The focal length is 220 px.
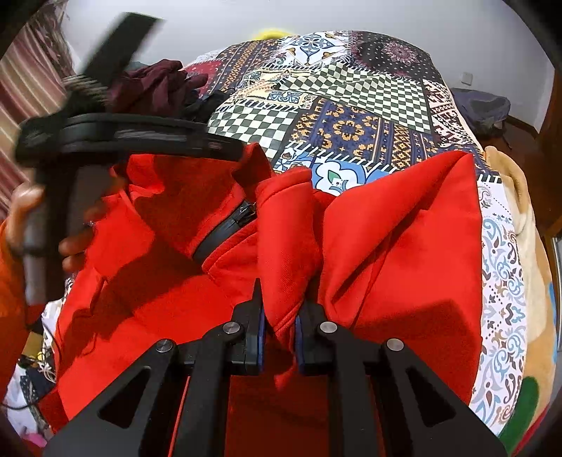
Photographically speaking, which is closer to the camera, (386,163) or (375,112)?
(386,163)

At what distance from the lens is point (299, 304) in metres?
0.093

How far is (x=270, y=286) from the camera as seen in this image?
9.4 cm

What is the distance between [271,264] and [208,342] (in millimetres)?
45

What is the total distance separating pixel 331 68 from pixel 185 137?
0.418 meters

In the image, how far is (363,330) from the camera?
103 millimetres

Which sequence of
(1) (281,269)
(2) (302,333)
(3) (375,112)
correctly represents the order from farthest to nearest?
(3) (375,112) > (1) (281,269) > (2) (302,333)

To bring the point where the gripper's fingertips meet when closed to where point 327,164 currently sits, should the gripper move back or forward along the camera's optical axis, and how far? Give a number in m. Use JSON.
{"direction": "forward", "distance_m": 0.114}

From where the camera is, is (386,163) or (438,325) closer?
(438,325)

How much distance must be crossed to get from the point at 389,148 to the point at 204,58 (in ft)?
1.988

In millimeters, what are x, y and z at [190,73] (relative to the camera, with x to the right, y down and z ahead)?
(-243, -449, 450)

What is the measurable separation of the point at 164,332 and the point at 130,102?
0.280 m

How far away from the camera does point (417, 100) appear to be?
0.284 m

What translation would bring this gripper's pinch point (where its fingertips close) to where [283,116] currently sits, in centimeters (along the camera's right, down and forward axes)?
(0.9, -20.1, 14.3)

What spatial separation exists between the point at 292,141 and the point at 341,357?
25.2cm

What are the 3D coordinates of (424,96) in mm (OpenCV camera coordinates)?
(292, -270, 285)

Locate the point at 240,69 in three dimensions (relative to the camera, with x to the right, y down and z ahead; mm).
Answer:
(-94, -425, 436)

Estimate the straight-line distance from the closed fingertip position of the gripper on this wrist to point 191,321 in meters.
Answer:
0.083

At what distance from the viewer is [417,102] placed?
0.282 m

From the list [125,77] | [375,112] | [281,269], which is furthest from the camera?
[375,112]

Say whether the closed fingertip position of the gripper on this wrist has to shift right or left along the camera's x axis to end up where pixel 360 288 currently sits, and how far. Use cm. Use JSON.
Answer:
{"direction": "right", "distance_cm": 4.5}

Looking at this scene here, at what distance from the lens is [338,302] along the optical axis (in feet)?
0.358

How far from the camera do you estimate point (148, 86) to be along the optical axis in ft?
0.665

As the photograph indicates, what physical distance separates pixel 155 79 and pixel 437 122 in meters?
0.450

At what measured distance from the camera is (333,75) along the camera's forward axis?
0.338 metres

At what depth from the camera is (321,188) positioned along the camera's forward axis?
0.234m

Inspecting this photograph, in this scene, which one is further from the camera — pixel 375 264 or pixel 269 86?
pixel 269 86
